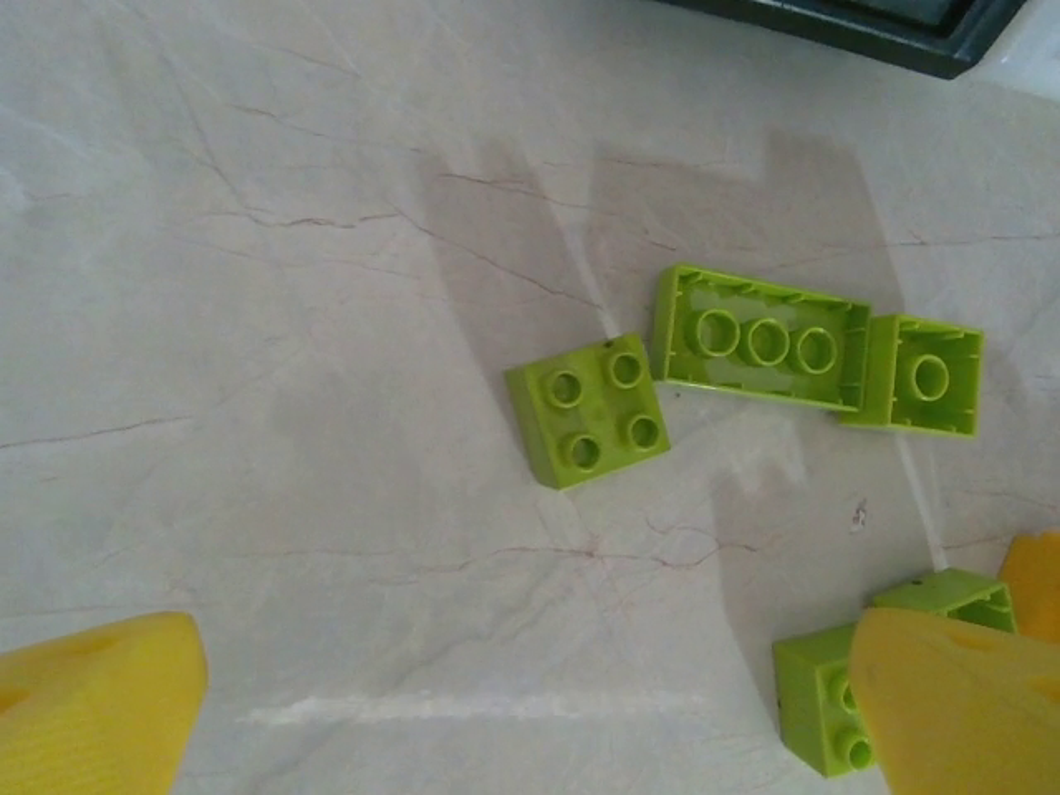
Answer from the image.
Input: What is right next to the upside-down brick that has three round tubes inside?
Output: A smaller upside-down brick with one tube inside is right next to it.
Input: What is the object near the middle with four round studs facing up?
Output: A toy building brick
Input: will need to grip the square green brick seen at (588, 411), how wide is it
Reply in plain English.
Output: The square green brick seen at (588, 411) has a width of 3.5 cm.
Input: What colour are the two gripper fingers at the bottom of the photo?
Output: Yellow
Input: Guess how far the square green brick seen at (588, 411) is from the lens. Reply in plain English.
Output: The image puts the square green brick seen at (588, 411) at a depth of 15.8 cm.
